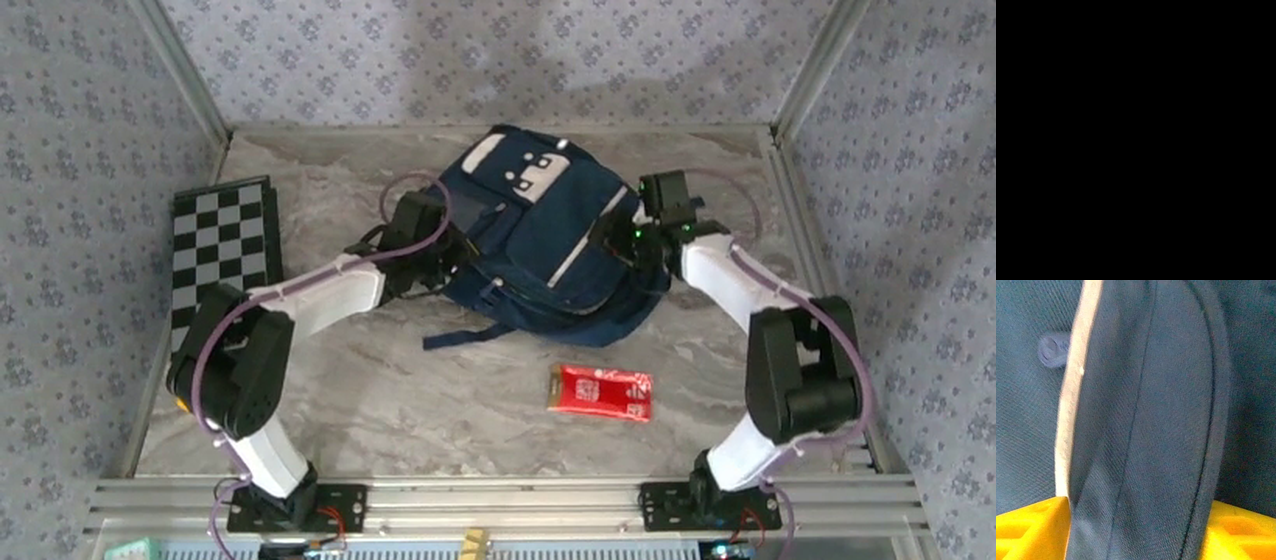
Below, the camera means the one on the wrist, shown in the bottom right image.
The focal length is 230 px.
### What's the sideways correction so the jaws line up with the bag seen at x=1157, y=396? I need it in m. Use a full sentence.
Laterally, the bag seen at x=1157, y=396 lies away from the gripper tips by 0.011 m right.

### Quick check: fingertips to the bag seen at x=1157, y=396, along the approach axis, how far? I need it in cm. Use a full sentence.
The remaining forward travel before the fingers are even with the bag seen at x=1157, y=396 is 0.5 cm.

